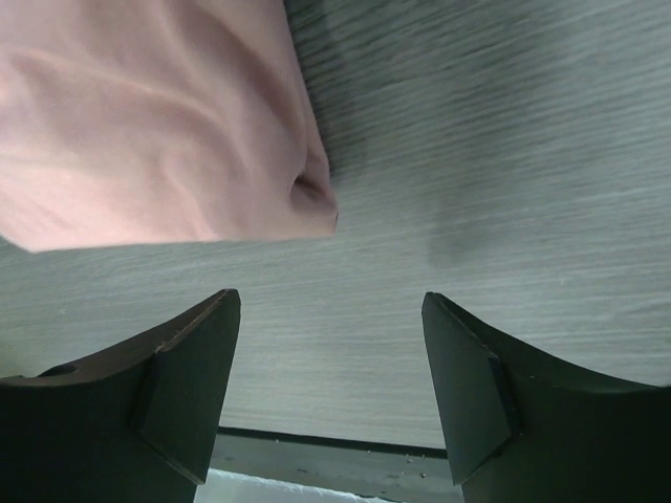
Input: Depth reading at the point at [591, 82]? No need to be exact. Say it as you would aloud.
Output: One hundred one millimetres.
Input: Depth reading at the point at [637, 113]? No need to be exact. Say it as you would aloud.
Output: One hundred four millimetres.
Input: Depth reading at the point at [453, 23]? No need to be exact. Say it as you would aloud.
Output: One hundred millimetres.
